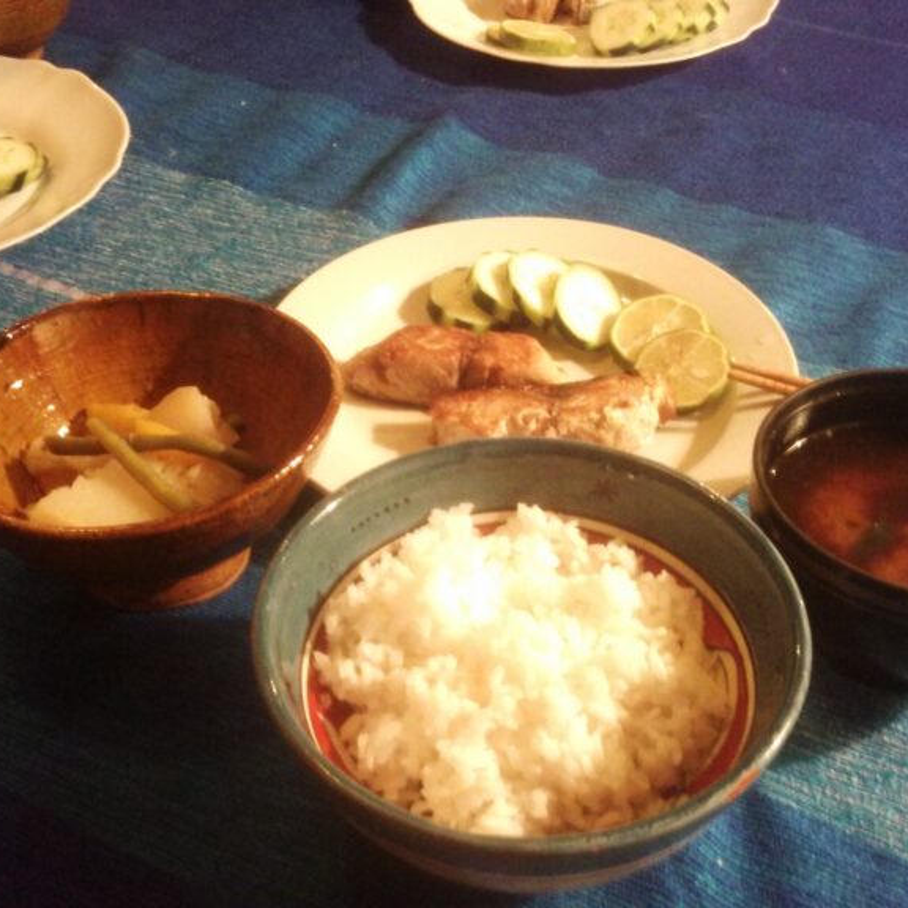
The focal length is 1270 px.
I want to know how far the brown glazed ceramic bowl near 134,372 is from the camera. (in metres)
About 0.430 meters
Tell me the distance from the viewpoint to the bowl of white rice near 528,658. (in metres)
About 0.344 meters
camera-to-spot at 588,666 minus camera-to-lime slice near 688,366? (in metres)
About -0.116 meters
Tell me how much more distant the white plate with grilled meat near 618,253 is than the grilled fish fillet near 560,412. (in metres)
About 0.078 meters
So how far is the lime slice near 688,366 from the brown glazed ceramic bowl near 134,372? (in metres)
About 0.197 meters
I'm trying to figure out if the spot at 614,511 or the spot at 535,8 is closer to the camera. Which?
The spot at 614,511
